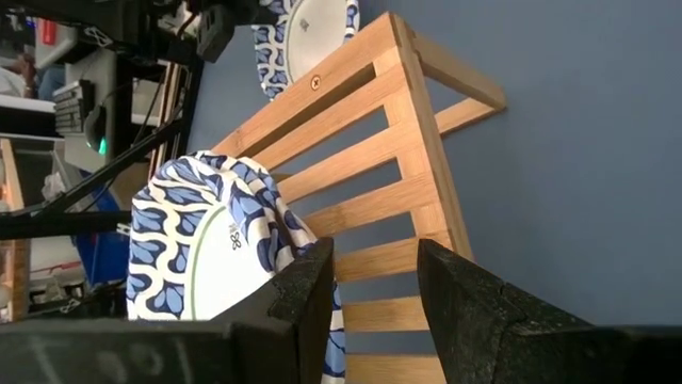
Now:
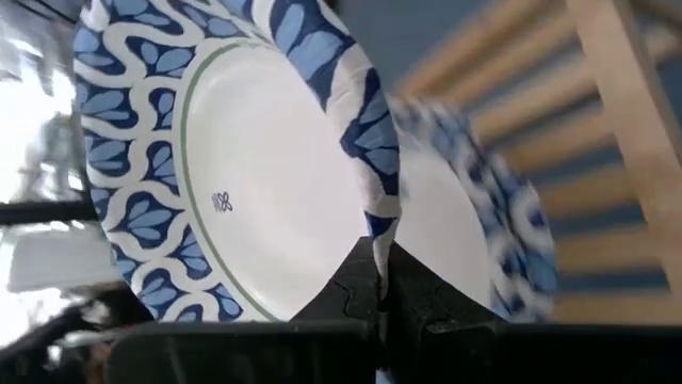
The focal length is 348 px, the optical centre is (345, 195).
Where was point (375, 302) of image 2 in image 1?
on the gripper
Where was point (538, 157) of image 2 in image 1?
[352, 210]
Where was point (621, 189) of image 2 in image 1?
[412, 250]
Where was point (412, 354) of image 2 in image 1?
on the gripper
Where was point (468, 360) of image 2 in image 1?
on the gripper
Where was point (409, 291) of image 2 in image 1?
on the gripper
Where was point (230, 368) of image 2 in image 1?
on the gripper
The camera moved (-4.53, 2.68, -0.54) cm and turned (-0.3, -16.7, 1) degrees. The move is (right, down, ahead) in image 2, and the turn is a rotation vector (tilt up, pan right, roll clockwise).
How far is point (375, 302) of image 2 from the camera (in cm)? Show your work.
In image 1: it moves with the camera, so can't triangulate
Depth: about 6.7 cm
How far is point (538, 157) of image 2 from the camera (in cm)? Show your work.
In image 1: (352, 210)
Lens distortion: small
Corrected for the turn = (352, 210) rotated by (0.3, 16.7, -1) degrees = (457, 208)
Disparity in x = 457 - 538 = -81 px
Pixels from centre = 457 - 345 = 112 px
Depth = (focal length * move right - pixels from centre * move ahead) / disparity = (348 * (-4.53) - 112 * (-0.54)) / (-81) = (-1576.44 - (-60.48)) / (-81) = -1515.96 / (-81) = 18.7 cm
